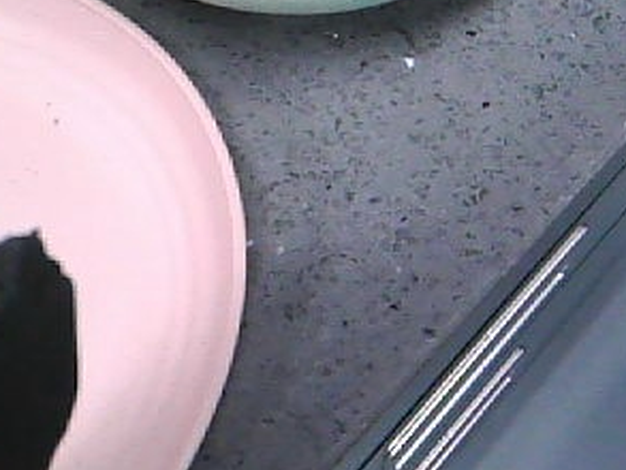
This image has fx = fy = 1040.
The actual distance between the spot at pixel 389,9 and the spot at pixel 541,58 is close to 0.050 meters.
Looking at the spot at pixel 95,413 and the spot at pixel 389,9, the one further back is the spot at pixel 389,9.
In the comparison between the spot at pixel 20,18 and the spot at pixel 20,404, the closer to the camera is the spot at pixel 20,404.
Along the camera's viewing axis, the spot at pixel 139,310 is 0.284 meters out.
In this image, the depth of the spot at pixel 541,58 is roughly 0.314 meters.
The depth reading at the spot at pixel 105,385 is 0.279 meters.
